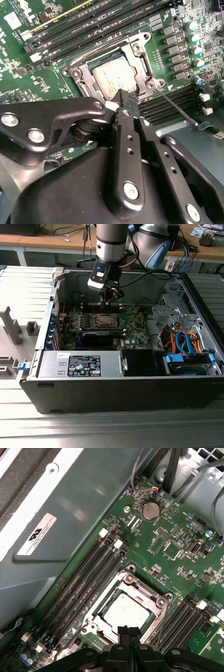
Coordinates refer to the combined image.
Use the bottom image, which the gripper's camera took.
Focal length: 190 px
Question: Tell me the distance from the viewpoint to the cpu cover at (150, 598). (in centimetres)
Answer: 21.2 cm

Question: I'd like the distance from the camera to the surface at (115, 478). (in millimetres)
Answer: 173 mm

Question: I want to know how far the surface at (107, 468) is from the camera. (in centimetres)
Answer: 14.0 cm

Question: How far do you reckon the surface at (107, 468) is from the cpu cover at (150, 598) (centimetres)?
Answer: 14.4 cm

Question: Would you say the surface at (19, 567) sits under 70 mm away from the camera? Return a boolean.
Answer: false

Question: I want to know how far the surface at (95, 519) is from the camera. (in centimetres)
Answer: 20.7 cm

